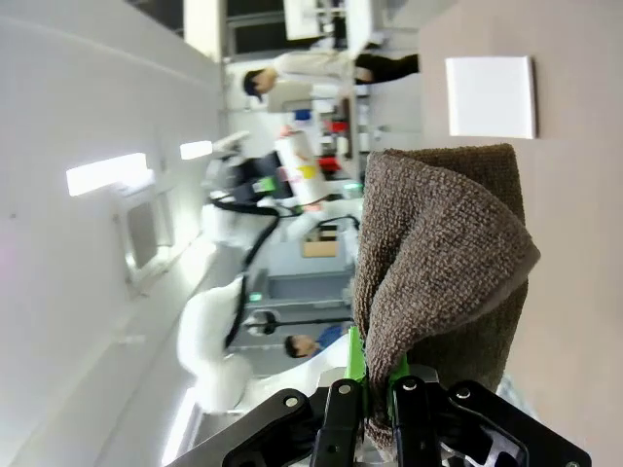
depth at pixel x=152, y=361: 2.9 metres
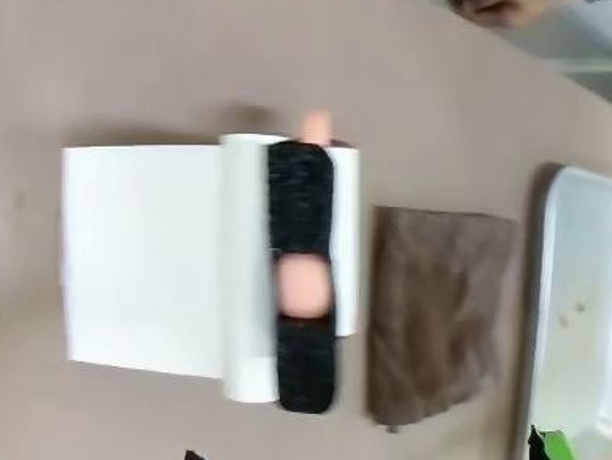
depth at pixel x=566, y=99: 0.6 metres
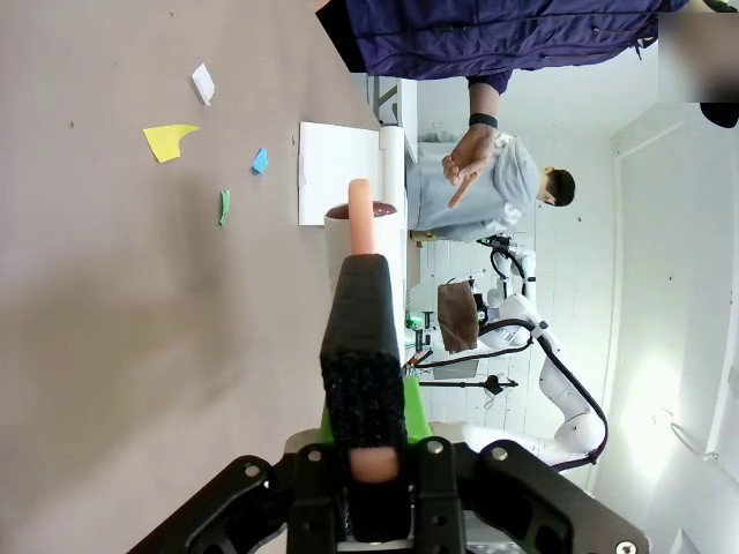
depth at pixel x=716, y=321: 2.0 metres
